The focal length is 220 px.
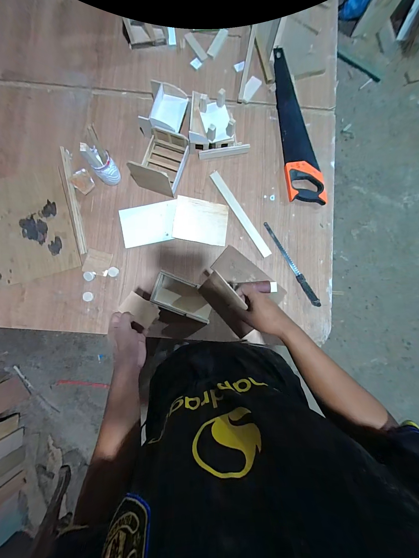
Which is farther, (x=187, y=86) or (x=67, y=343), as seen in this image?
(x=67, y=343)

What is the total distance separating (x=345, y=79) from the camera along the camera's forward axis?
1.477m

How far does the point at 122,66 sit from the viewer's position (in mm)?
715

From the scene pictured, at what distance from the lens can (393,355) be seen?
138.5cm

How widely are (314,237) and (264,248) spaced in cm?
16.6

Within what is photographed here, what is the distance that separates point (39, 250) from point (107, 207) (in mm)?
241

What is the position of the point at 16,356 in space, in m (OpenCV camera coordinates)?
(-1.156, 0.467, 1.295)

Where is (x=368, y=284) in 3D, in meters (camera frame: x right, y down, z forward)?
(1.043, 0.039, 1.418)

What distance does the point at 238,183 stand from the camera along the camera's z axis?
2.292 ft

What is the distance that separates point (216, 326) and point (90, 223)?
1.655ft

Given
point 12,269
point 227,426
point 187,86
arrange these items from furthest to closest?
1. point 187,86
2. point 12,269
3. point 227,426

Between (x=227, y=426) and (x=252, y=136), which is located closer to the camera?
(x=227, y=426)

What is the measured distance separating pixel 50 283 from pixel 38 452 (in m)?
1.195

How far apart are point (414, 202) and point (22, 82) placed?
217.0 cm

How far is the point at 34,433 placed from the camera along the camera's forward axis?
1207 mm

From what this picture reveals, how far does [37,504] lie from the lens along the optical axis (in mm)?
1169

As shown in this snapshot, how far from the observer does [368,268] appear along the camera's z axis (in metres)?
1.418

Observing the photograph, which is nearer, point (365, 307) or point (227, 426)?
point (227, 426)

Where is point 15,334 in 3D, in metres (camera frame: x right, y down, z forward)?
(-1.180, 0.339, 1.311)

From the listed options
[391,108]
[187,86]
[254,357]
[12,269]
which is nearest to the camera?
[254,357]

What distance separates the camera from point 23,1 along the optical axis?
718mm

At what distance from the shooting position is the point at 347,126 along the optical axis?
1.467 meters

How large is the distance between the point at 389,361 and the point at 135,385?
5.399ft
